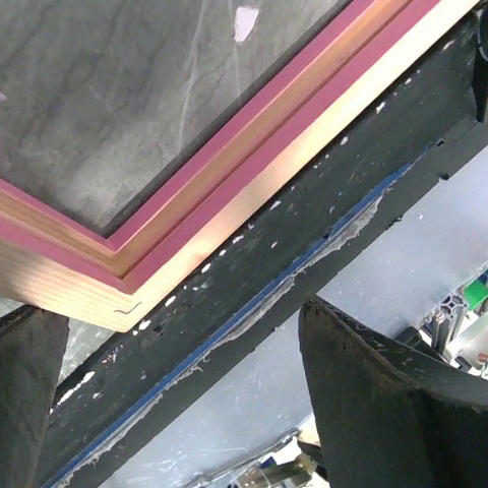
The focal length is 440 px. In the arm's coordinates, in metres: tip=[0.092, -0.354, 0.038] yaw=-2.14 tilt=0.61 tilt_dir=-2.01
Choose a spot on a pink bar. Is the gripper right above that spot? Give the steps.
Pink bar: at (204, 218)
Spot straight below the gripper: (168, 277)
Offset right in the image: about 0.016 m
Offset up in the image: about 0.019 m
Image right, in the arm's axes = (cos(yaw), sin(yaw)) = (cos(-2.14), sin(-2.14)) = (-0.539, -0.842)
Image up, in the arm's axes = (-sin(yaw), cos(yaw)) = (0.842, -0.539)
Move = offset right * image right + offset up * image up = 0.016 * (-0.539, -0.842) + 0.019 * (0.842, -0.539) = (0.007, -0.024) m
Target = tip + move = (0.092, -0.354) + (0.007, -0.024) = (0.099, -0.378) m
Length of the move = sqrt(0.007^2 + (-0.024)^2) = 0.025 m
Lined up (within 0.02 m)? 0.025 >= 0.02, so no
